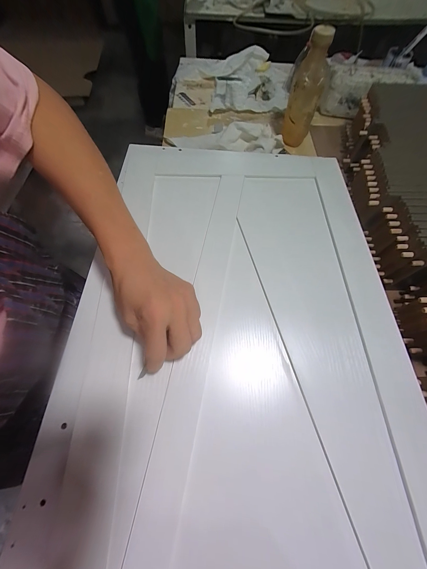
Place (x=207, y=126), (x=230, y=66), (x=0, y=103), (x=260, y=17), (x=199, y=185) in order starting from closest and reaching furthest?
(x=0, y=103), (x=199, y=185), (x=207, y=126), (x=230, y=66), (x=260, y=17)

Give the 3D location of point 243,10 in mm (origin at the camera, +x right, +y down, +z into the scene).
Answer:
(126, -1154, 949)

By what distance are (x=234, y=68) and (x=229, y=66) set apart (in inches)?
0.70

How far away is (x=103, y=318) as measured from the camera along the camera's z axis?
0.980 ft

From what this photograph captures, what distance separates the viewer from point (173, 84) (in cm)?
77.3

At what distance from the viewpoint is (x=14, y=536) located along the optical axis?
210 mm

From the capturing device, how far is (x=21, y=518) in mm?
215

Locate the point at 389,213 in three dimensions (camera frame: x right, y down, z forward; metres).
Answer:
(0.303, -0.122, 0.389)

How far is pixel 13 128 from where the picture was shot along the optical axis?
22.1 cm

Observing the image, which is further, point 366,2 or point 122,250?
point 366,2

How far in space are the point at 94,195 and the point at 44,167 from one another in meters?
0.07

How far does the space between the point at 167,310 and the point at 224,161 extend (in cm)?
33.4

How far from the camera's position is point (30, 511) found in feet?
0.71

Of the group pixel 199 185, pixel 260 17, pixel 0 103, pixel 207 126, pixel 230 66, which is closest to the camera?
pixel 0 103

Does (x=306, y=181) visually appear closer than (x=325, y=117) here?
Yes

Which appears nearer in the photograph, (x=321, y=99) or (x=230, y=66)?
(x=321, y=99)

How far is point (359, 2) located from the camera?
0.95 metres

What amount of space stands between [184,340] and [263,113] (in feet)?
2.30

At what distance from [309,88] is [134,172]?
42.3cm

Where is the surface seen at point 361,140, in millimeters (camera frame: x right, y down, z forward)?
(328, -320, 502)

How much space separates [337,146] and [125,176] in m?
0.56

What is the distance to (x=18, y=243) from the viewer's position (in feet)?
0.69

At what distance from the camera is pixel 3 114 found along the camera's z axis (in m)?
0.21
